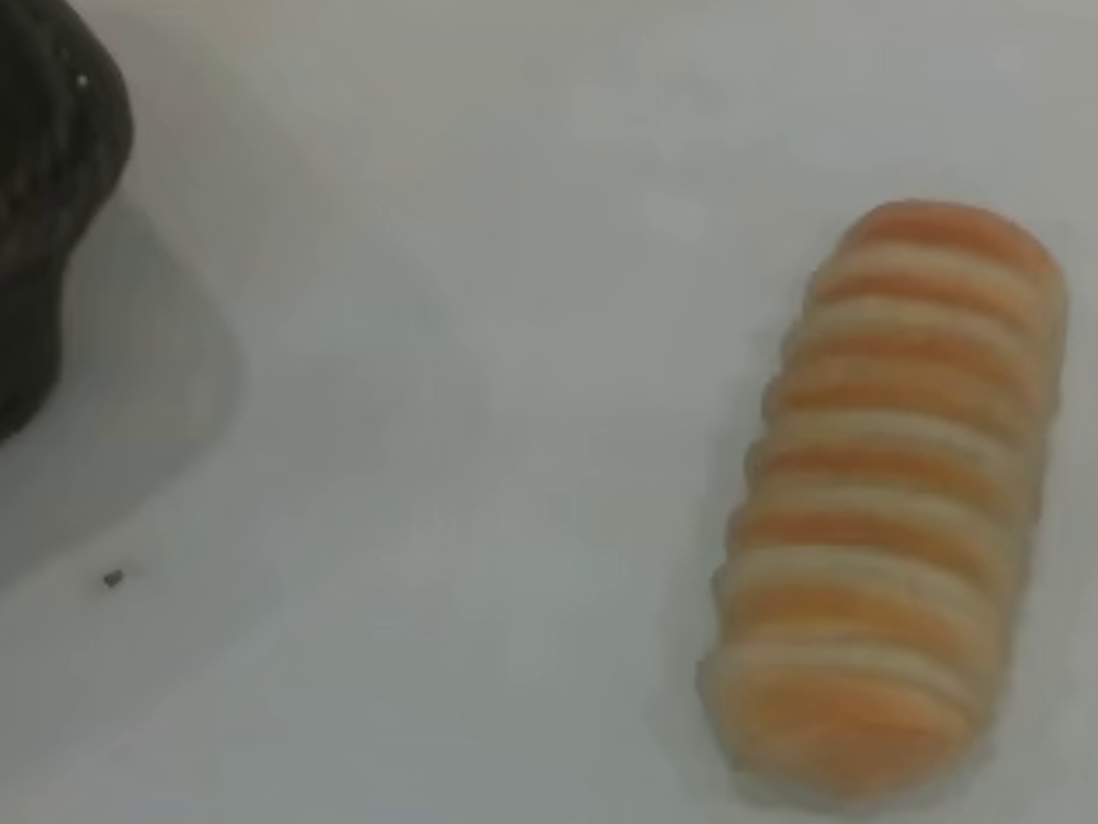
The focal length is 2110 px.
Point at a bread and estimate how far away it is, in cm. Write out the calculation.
Pixel: (884, 523)
Edge pixels: (747, 469), (1029, 528)
Size in pixels = sqrt((1029 - 747)^2 + (528 - 469)^2) = 288 px
True size: about 6.2 cm
Depth = focal length * true size / size in pixels = 2110 * 6.2 / 288 = 45.4 cm
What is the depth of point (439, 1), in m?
0.581
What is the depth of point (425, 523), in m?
0.496
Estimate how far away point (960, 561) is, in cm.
43.9
